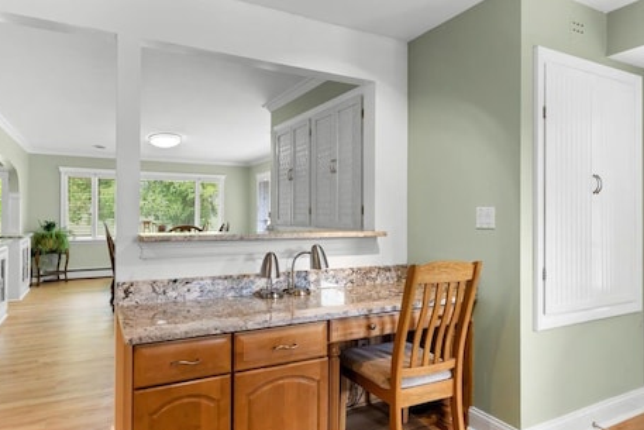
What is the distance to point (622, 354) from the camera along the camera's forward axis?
2.73 meters

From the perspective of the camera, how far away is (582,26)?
98.9 inches

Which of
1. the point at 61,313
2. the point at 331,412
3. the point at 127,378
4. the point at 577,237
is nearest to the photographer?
the point at 127,378

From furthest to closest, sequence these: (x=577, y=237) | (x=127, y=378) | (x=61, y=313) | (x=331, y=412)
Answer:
(x=61, y=313) > (x=577, y=237) > (x=331, y=412) > (x=127, y=378)

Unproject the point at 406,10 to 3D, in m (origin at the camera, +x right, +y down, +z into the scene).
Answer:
(0.49, -1.21, 2.54)

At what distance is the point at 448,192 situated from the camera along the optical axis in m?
2.66

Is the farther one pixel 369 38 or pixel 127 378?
pixel 369 38

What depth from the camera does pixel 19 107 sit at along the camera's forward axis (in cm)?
464

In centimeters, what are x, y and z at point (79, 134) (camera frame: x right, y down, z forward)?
(-365, -121, 615)

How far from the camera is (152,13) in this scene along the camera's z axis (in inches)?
84.8

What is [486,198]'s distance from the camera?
2437mm

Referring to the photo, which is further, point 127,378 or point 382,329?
point 382,329

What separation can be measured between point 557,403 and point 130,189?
2.54m

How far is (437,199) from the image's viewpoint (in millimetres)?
2735

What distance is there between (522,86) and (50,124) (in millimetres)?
5753

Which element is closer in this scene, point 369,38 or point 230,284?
point 230,284

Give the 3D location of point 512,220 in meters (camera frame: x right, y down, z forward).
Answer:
(0.99, 0.03, 2.30)

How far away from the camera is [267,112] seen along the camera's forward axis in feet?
16.1

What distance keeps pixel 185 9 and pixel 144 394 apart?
6.26 feet

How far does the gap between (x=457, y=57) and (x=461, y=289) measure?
4.62 ft

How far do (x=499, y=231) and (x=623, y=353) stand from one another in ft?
4.00

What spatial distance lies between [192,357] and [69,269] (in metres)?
7.46

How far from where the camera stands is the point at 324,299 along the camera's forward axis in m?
2.28
